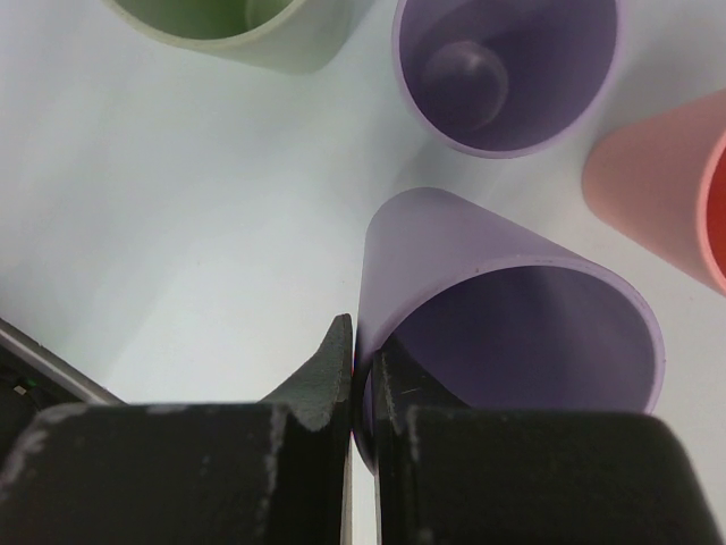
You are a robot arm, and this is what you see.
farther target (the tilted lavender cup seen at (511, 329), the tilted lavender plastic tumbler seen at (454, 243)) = tilted lavender cup
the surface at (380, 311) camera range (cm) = 11.3
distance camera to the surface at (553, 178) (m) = 0.258
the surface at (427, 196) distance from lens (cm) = 22.3
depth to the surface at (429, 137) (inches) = 10.1
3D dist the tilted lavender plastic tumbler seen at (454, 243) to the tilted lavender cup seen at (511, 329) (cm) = 7.3
